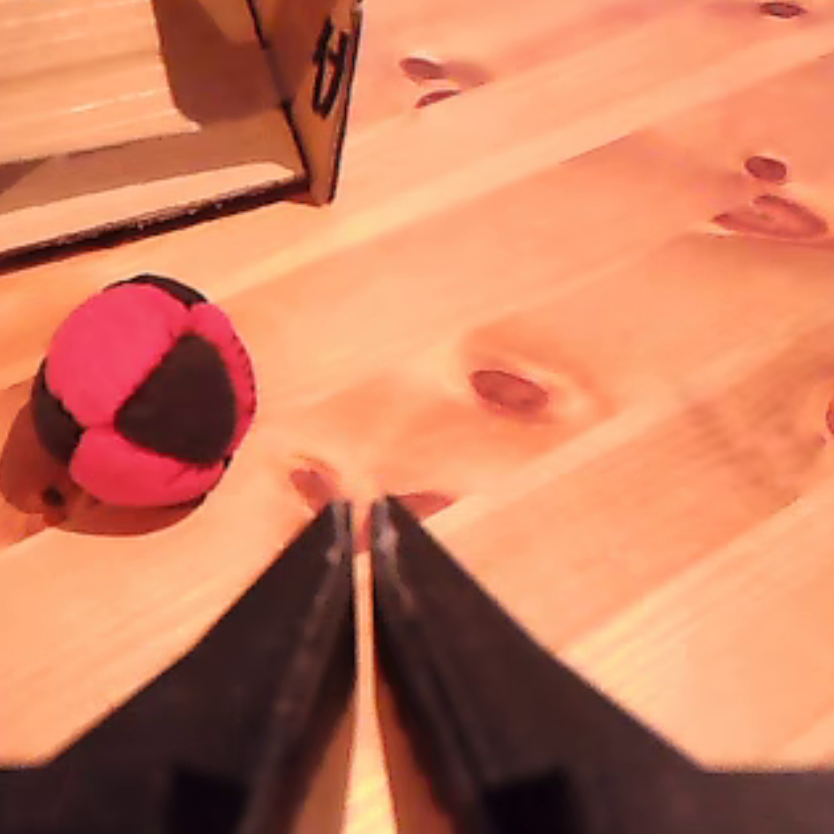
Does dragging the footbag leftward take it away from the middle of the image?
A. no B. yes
B. yes
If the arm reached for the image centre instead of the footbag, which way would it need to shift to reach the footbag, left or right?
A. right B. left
B. left
